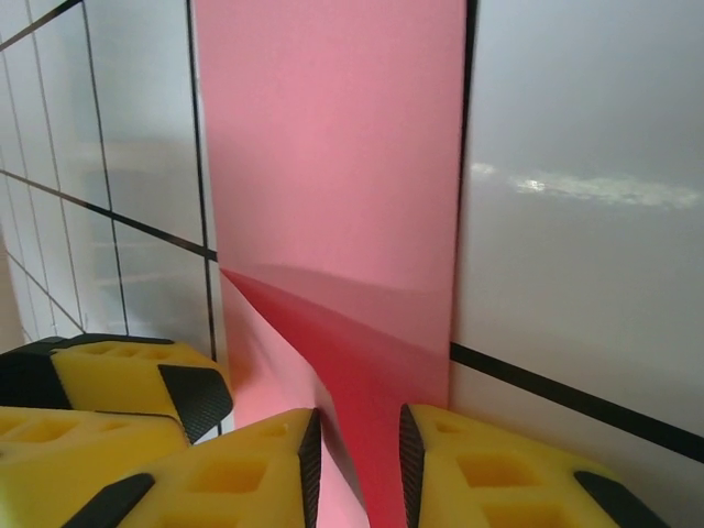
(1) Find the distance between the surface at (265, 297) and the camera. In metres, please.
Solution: 0.136 metres
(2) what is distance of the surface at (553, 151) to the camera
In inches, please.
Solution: 2.7 inches
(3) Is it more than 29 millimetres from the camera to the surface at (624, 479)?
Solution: yes
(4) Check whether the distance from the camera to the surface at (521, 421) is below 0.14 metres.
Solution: yes
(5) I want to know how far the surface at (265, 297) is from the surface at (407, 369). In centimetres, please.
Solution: 5.6 centimetres
